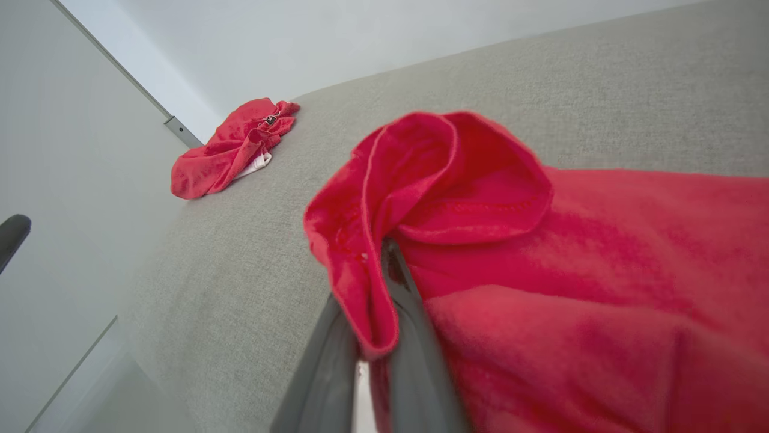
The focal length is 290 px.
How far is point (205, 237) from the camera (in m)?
0.342
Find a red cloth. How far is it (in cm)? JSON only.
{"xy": [220, 160], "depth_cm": 37.6}
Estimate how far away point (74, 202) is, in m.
0.620
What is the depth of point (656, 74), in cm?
16.5
